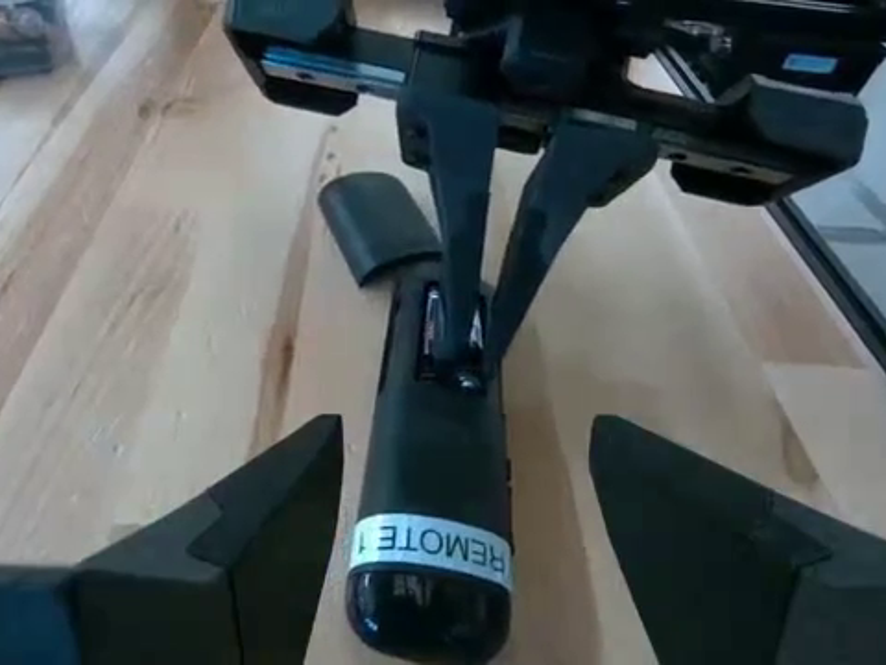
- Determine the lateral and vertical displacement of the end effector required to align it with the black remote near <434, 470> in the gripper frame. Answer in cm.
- Move the gripper 0.4 centimetres left and 2.8 centimetres down.
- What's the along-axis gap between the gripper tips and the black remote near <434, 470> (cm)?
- It's 3.5 centimetres.
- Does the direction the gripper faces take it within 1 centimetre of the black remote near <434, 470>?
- no
